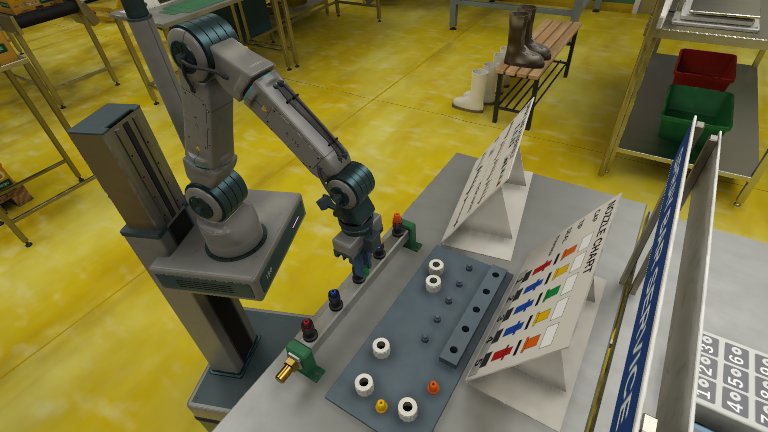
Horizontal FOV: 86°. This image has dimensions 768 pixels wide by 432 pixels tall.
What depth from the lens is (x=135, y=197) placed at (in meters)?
0.99

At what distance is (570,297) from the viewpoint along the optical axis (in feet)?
2.40

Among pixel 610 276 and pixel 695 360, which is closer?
pixel 695 360

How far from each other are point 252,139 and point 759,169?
10.636 ft

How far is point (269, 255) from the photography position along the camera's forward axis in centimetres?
108.2

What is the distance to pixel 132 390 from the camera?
5.817ft

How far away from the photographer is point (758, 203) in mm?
2385

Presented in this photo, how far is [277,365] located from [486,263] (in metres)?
0.58

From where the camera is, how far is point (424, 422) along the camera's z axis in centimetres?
80.2

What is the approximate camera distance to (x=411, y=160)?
2933 millimetres

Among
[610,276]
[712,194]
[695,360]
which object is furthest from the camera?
[610,276]

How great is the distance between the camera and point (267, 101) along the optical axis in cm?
69.9

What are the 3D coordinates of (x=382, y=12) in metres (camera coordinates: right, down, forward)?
(-0.020, -2.743, 5.605)

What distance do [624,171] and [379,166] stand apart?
5.249 ft

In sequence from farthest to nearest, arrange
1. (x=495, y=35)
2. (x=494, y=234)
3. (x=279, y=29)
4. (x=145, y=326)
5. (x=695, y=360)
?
(x=495, y=35), (x=279, y=29), (x=145, y=326), (x=494, y=234), (x=695, y=360)

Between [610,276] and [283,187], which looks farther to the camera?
[283,187]

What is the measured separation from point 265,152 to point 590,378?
2.76 m

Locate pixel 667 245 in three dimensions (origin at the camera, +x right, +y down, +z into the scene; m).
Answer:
(0.369, 0.038, 0.542)

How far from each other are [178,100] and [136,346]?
56.23 inches

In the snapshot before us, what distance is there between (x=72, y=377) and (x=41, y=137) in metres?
2.68

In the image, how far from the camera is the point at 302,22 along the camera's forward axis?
5.50 meters

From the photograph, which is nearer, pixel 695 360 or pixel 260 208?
pixel 695 360

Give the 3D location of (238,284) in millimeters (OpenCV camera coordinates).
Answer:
(-361, 170, 1031)
